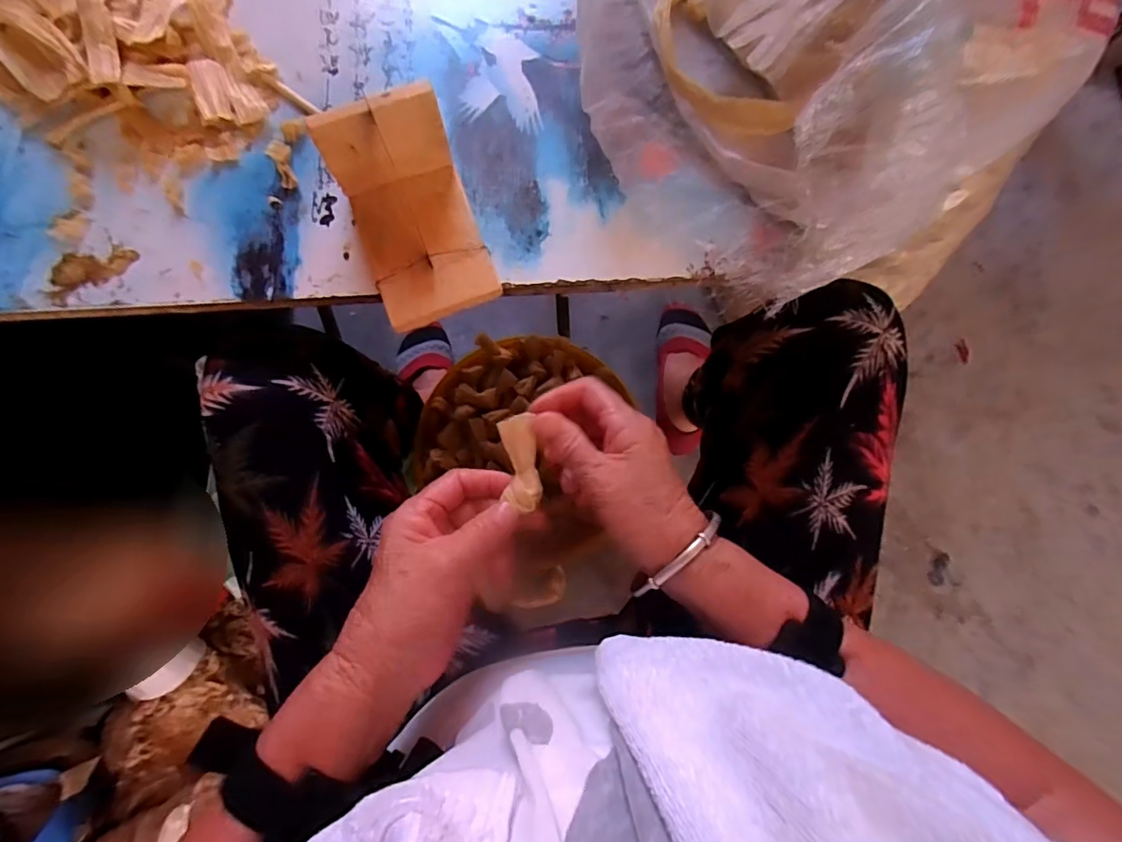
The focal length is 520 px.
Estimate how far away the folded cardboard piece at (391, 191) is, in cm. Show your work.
Opposite edges: (367, 96), (444, 318)
Real size ≈ 14.2 cm
Size in pixels = √((444 − 367)² + (318 − 96)²) = 235 px
Distance = focal length × real size / size in pixels = 520 × 14.2 / 235 = 31.4 cm
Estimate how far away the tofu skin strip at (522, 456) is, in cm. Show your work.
Opposite edges: (516, 414), (523, 513)
Real size ≈ 6.2 cm
Size in pixels = √((523 − 516)² + (513 − 414)²) = 99 px
Distance = focal length × real size / size in pixels = 520 × 6.2 / 99 = 32.6 cm
